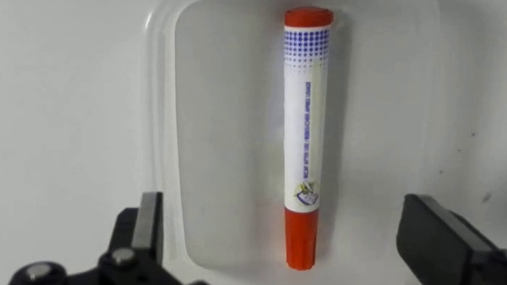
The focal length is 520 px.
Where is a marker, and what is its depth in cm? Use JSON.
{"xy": [307, 20], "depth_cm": 22.4}
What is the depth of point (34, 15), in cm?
22.5
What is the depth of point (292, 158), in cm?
26.0
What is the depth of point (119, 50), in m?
0.235
